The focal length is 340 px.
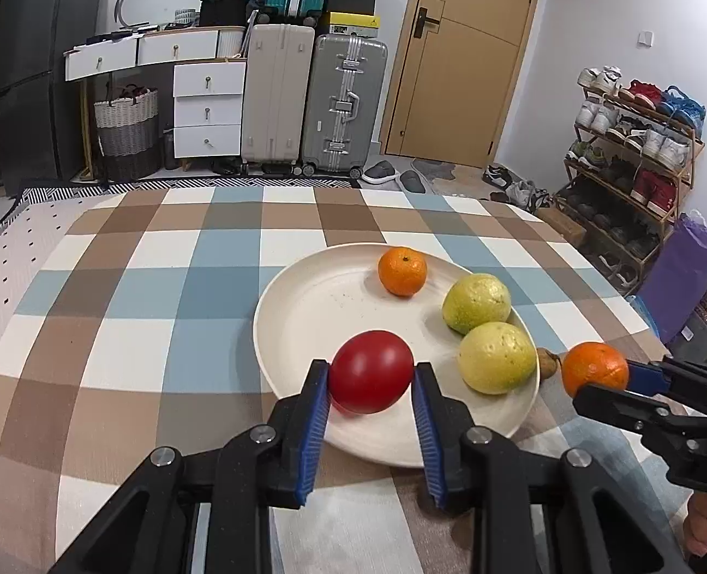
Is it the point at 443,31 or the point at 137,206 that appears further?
the point at 443,31

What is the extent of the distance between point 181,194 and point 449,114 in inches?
110.18

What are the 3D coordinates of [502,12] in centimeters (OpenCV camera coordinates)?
(126.3, -241.1, 196.4)

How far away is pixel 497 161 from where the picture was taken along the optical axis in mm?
2915

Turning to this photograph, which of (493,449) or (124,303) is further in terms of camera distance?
(124,303)

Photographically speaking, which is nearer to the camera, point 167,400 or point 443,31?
point 167,400

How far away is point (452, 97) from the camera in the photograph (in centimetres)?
246.1

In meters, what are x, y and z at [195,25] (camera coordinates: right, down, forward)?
(-0.944, -1.502, 1.329)

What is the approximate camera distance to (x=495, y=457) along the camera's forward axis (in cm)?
6.5

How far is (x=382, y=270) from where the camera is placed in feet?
0.87

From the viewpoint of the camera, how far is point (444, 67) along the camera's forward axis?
2282 mm

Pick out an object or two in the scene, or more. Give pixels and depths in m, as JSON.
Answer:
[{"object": "red tomato", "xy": [372, 372], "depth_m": 0.107}, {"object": "plate", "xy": [293, 324], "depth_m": 0.227}]

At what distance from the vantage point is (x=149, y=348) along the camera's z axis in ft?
0.64

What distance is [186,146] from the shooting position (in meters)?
1.65

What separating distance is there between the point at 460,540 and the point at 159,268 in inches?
11.68

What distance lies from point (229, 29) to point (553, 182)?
2.43 meters

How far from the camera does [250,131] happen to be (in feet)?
5.56

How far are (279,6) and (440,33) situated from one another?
143.8 centimetres
